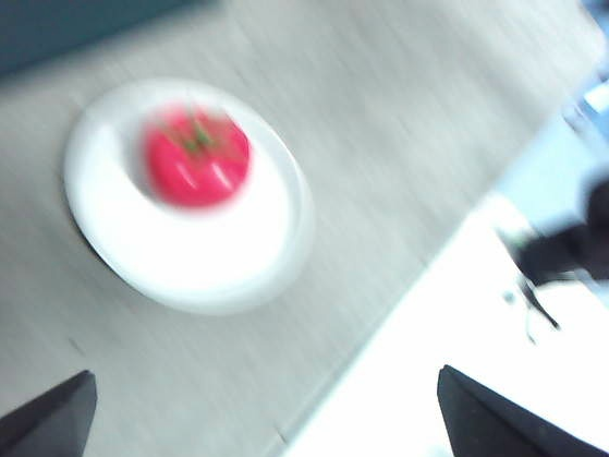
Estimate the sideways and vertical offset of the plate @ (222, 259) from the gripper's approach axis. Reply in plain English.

Shift 3.7 centimetres to the left and 6.3 centimetres down.

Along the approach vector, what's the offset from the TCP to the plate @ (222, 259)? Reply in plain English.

26.1 centimetres.

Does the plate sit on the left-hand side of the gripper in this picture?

Yes.

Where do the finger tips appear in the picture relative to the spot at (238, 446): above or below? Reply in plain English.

The finger tips appear above the spot at (238, 446) in the picture.

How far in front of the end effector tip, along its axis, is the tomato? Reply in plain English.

Something like 24.8 centimetres.

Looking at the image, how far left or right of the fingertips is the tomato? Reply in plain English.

Something like 5.2 centimetres to the left.

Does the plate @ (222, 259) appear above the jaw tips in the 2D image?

Yes.

